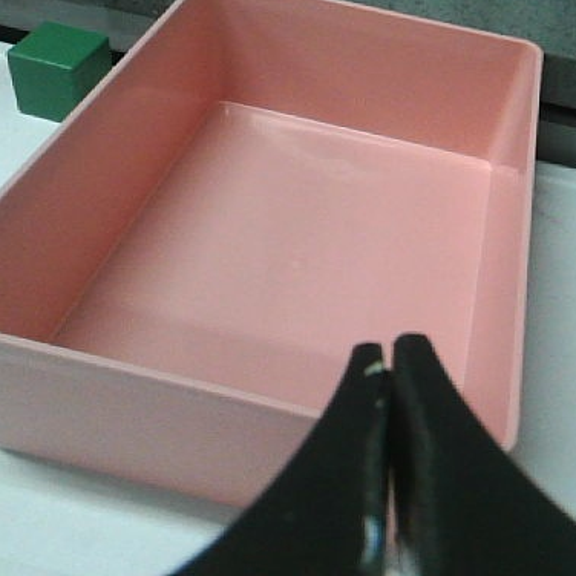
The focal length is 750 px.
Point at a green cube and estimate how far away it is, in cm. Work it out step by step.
Pixel: (58, 62)
Endpoints: (19, 103), (87, 30)
Apparent span = √((87 - 19)² + (103 - 30)²) = 100 px
True span ≈ 6.9 cm
Depth = focal length × true span / apparent span = 750 × 6.9 / 100 = 51.8 cm
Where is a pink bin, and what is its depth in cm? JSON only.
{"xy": [293, 181], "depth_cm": 52.0}
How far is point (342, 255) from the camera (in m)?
0.474
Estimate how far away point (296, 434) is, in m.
0.286
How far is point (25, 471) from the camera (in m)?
0.347
